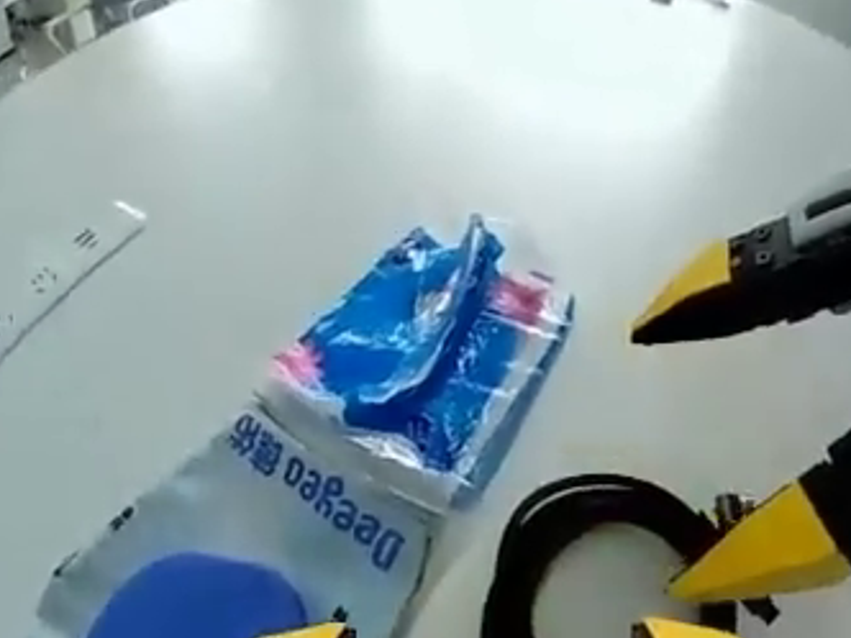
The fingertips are three inches off the table.
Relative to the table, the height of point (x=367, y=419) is one inch.
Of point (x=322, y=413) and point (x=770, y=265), point (x=322, y=413) is lower.
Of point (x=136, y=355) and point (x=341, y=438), point (x=136, y=355) is lower.
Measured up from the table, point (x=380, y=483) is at one inch.
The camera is eight inches above the table.
